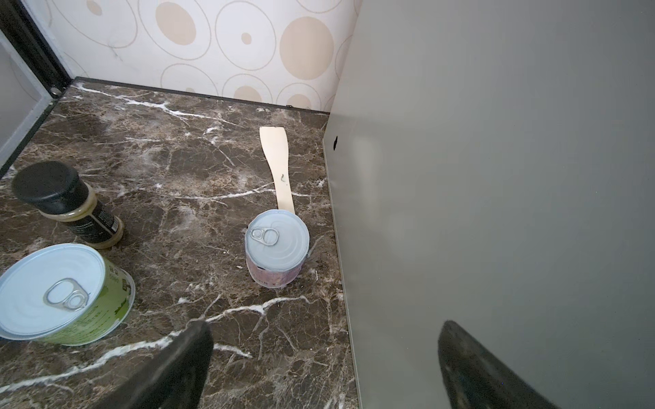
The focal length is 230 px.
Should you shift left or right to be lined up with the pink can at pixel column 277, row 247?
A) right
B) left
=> B) left
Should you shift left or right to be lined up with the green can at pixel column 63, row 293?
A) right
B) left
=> B) left
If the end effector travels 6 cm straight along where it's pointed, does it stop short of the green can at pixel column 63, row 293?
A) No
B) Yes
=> B) Yes
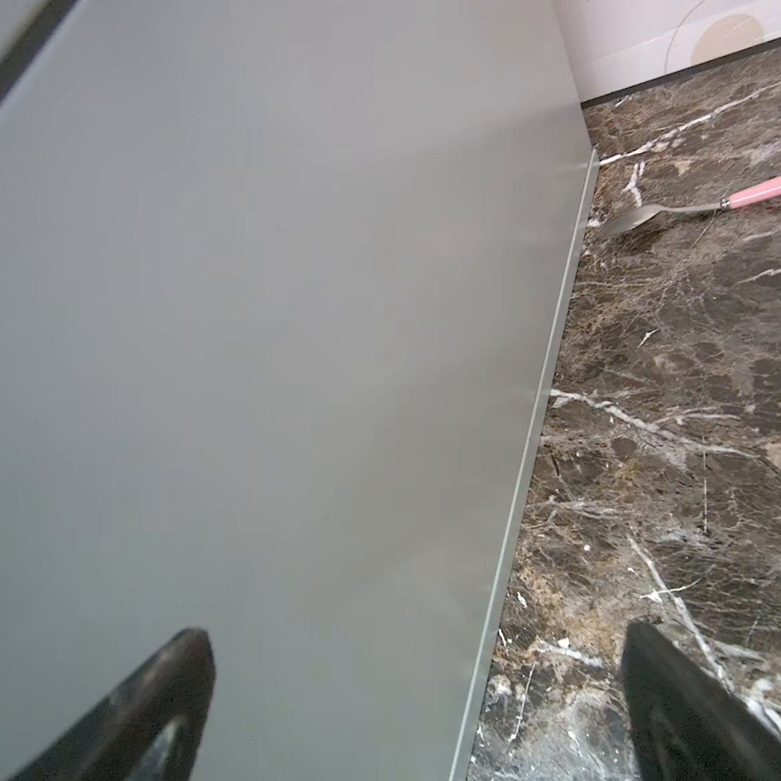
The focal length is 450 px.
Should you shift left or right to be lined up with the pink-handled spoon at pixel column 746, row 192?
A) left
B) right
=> B) right
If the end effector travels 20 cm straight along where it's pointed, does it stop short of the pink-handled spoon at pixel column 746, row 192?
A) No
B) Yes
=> B) Yes
